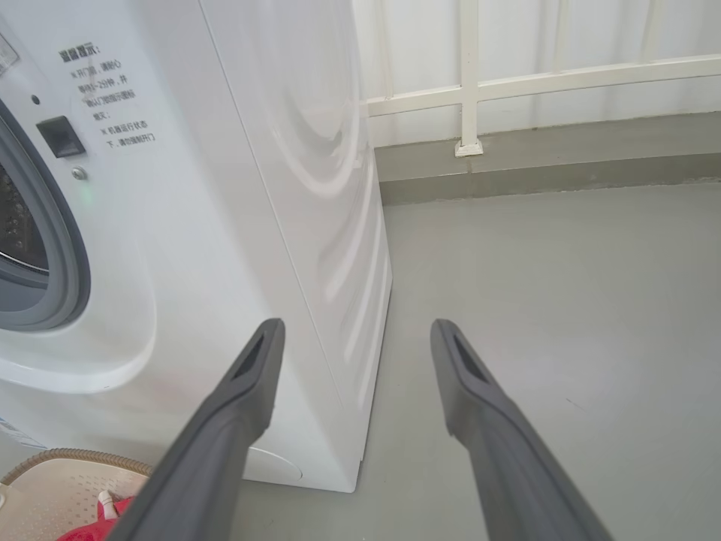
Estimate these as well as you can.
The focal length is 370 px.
(1) What's the range from the camera to the spot at (x=402, y=140) in cm? Leave out the unit.
Solution: 121.0
(2) The spot at (x=527, y=240) and the spot at (x=443, y=120): how much farther off is the second one in cm? Leave out the unit.
Solution: 30.5
(3) Need depth of the spot at (x=221, y=335) from the camera. In cm, please. Leave out the unit.
Solution: 27.2
(4) Looking at this photo, is the spot at (x=377, y=240) or the spot at (x=339, y=195) farther from where the picture was taken?
Solution: spot at (x=377, y=240)
(5) What is the true 3D distance from the spot at (x=443, y=120) to the spot at (x=221, y=335) in cm? Leave out the unit.
Solution: 106.2
(6) depth of the spot at (x=199, y=465)
In cm, please. Leave out the unit.
Solution: 6.0
(7) Judging from the image, how far is the spot at (x=377, y=240) from the spot at (x=199, y=465) in cm? Leave out the unit.
Solution: 59.3
